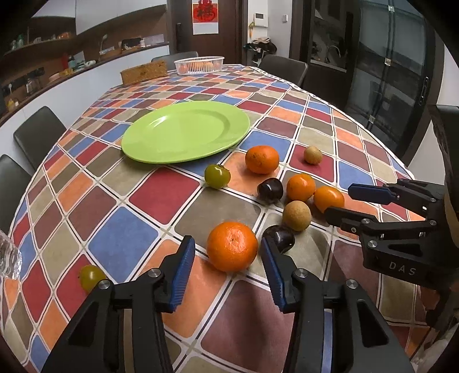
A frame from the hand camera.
[INFO] nearer item, the green plate vs the green fruit @ [217, 176]: the green fruit
[INFO] the white basket depth value: 0.659 meters
[INFO] the green fruit @ [217, 176] breadth: 0.028 meters
[INFO] range to the wicker box @ [157, 69]: 0.701 meters
